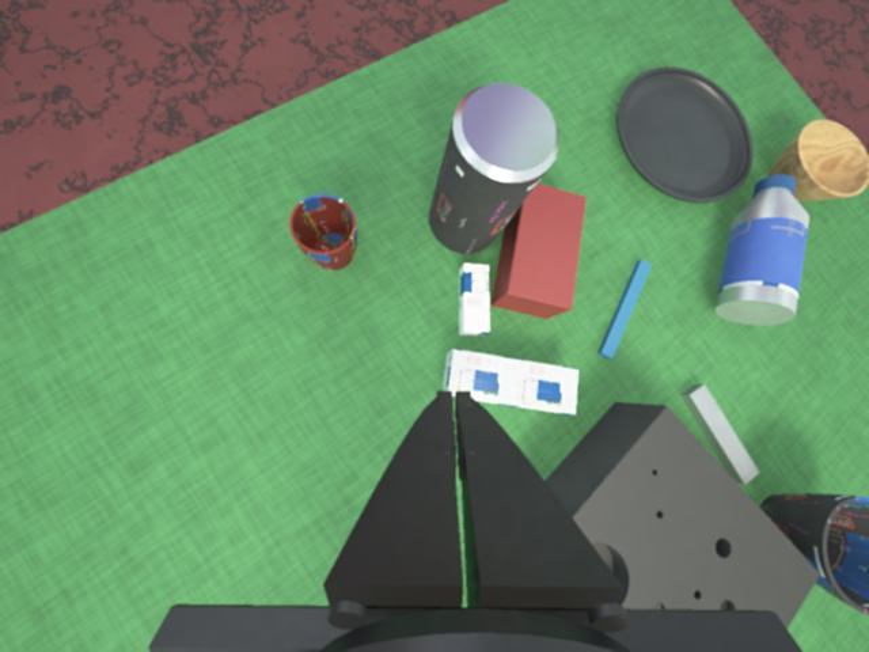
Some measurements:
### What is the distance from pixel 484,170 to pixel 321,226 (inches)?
5.9

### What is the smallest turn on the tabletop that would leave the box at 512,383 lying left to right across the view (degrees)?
8

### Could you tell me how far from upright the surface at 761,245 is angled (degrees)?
38

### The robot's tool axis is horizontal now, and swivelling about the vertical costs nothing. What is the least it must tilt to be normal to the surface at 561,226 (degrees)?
90

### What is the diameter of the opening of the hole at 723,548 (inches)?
0.5

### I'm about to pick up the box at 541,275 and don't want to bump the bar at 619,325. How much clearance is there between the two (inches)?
2.2

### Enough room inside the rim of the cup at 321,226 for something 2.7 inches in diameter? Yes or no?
No

